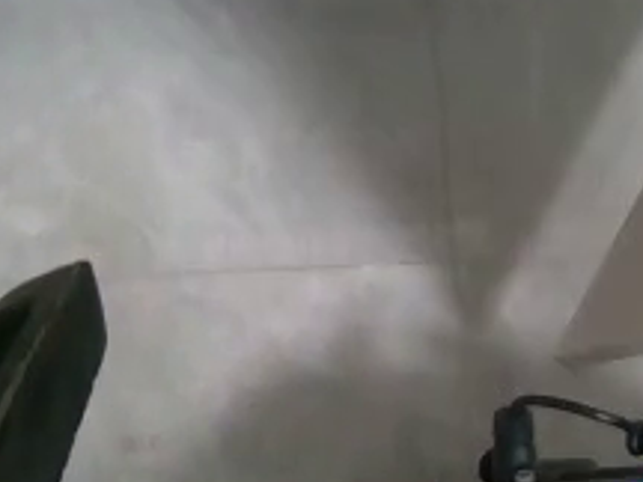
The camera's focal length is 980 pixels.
> Let me know whether the spot at pixel 370,123 is farther from the camera than 20 inches. Format: JSON
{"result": true}
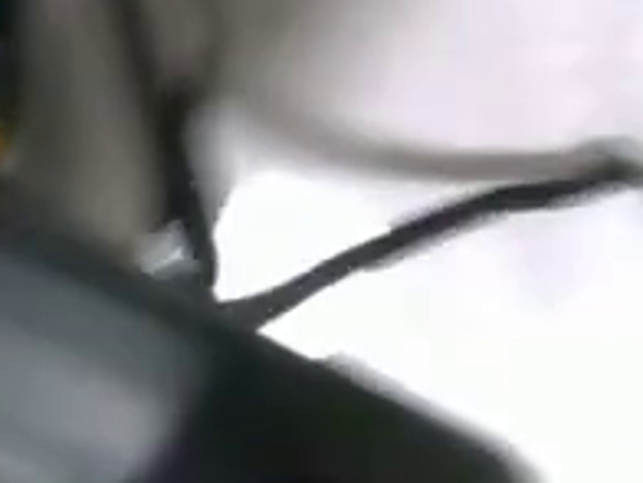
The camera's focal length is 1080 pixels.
> Let me know whether the spot at pixel 451,294 is farther from the camera than 14 inches. Format: JSON
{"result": true}
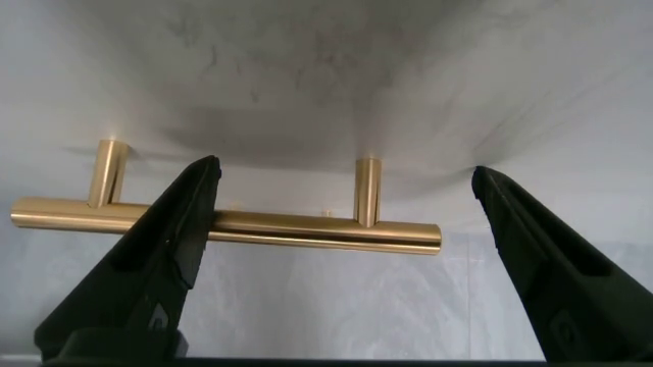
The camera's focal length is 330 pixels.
> Let me know whether the spot at pixel 38,303 is farther from the camera than 30 inches. Format: JSON
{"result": false}
